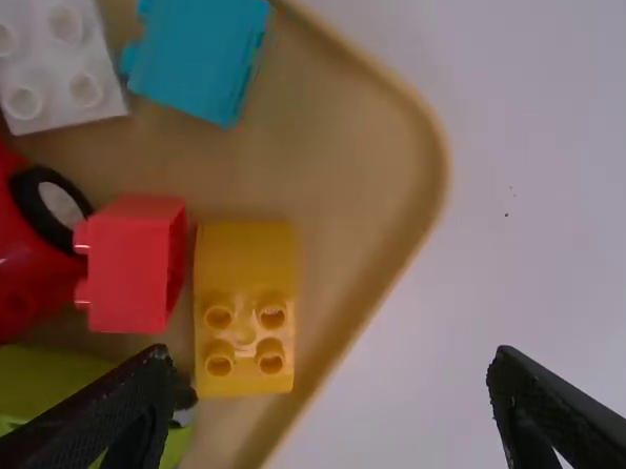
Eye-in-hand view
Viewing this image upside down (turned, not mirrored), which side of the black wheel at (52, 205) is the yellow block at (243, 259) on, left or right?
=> left
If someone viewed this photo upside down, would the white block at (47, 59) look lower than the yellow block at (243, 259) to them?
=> yes
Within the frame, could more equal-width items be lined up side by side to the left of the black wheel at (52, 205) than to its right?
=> no
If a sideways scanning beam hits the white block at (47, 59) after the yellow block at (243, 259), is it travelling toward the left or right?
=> left
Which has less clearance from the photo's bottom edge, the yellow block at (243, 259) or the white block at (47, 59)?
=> the yellow block
